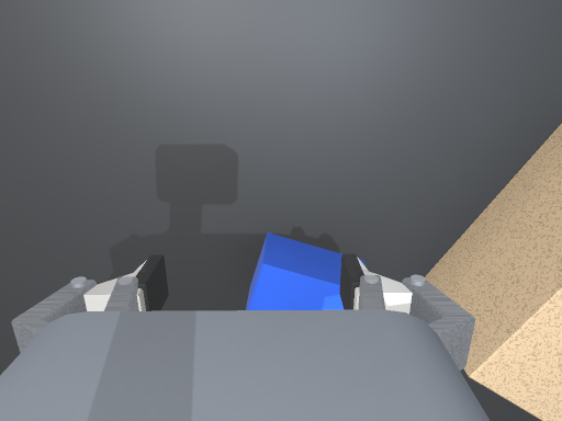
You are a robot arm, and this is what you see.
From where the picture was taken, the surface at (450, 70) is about 8.9 inches away.
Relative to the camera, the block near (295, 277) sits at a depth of 8.6 inches.
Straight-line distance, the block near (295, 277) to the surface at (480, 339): 4.0 inches.
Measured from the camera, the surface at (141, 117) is 9.4 inches away.
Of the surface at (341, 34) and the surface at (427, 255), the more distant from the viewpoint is the surface at (427, 255).
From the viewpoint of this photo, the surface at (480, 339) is 7.8 inches away.
